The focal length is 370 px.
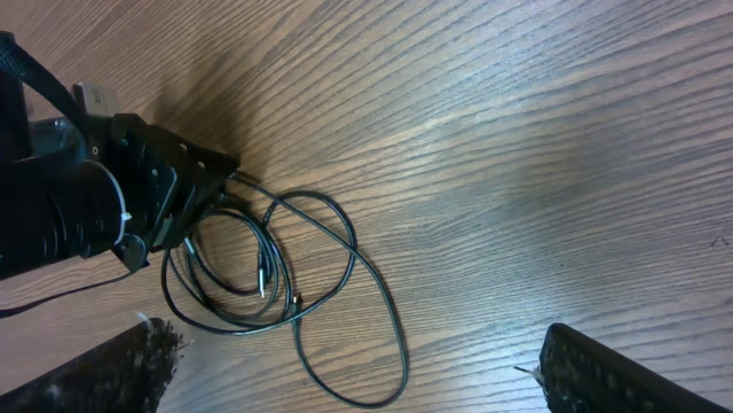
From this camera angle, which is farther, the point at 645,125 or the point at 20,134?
the point at 645,125

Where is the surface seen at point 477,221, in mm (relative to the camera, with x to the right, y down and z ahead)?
(84, 13, 273)

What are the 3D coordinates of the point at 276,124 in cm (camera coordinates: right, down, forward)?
(-7.4, -6.9, 31.8)

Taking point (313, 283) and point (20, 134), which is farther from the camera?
point (313, 283)

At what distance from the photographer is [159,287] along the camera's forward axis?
43.2cm

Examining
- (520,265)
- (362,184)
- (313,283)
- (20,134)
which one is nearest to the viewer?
(20,134)

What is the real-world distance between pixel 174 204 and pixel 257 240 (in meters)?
0.107

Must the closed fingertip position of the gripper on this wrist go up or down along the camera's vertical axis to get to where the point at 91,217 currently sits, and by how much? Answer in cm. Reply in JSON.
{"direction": "up", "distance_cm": 2.7}

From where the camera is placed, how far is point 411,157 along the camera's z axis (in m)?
0.281

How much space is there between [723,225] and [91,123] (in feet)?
1.368

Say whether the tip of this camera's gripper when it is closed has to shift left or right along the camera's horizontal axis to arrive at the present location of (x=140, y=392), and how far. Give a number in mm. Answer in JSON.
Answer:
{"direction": "left", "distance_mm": 47}

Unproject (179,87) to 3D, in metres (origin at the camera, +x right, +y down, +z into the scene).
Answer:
(-0.174, -0.111, 0.349)

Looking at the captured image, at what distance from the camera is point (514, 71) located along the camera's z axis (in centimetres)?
24.1

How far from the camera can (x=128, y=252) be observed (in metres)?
0.273

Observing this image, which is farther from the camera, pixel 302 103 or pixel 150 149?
pixel 302 103

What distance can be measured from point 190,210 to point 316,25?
169mm

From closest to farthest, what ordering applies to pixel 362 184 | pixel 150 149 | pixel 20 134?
pixel 20 134, pixel 150 149, pixel 362 184

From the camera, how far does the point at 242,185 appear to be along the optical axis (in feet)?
1.142

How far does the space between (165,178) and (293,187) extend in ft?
0.356

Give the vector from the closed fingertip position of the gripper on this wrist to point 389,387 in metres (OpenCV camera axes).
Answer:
(0.025, 0.132, 0.245)

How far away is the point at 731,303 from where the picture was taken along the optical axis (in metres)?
0.226

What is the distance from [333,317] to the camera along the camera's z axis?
345mm

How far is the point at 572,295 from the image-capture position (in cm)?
26.0

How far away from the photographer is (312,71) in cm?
29.4

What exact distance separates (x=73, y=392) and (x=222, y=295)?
35.3 centimetres

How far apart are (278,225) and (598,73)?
270 millimetres

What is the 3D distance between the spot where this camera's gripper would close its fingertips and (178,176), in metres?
0.199
